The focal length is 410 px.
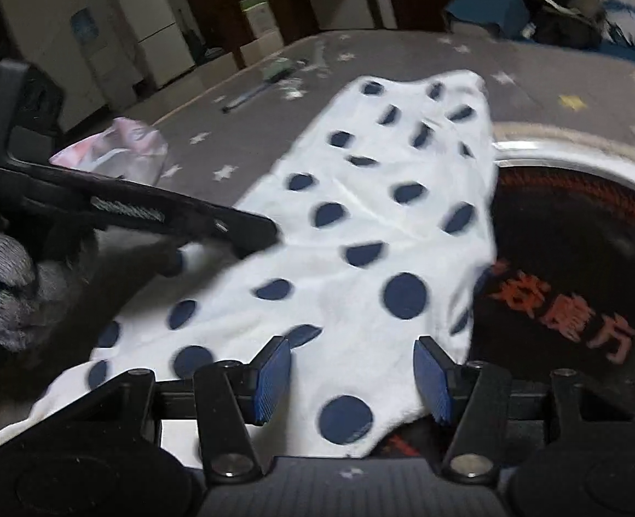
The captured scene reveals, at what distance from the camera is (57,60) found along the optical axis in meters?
3.424

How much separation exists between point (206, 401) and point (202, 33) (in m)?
5.110

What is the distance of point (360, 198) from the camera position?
0.257 meters

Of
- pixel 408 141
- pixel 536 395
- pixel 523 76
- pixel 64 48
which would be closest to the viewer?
pixel 536 395

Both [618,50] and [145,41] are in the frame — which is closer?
[618,50]

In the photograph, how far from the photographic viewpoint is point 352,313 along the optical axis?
0.602 feet

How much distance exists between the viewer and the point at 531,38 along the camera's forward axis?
1.123 m

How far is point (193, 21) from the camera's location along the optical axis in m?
4.075

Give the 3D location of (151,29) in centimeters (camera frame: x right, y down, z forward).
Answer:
(-177.4, -234.0, 352.0)

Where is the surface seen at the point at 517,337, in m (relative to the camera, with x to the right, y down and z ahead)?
(0.091, 0.037, 0.169)

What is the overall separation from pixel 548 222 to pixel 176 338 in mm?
217

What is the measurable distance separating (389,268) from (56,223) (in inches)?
7.33

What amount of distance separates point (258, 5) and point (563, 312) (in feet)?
15.721

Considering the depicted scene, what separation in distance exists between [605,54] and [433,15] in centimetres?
141.2

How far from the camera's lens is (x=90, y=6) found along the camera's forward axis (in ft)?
10.964

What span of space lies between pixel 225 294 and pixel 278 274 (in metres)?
0.033

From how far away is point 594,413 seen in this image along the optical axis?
0.067m

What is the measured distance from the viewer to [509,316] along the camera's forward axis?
6.99 inches

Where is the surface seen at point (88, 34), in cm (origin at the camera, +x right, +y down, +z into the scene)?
(-256.7, -239.2, 346.1)

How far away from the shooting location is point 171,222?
19.3 centimetres

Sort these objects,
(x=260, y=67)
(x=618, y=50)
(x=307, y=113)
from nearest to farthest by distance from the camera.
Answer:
(x=307, y=113) < (x=260, y=67) < (x=618, y=50)

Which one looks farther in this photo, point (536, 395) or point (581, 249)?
point (581, 249)

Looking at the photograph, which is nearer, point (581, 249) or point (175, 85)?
point (581, 249)
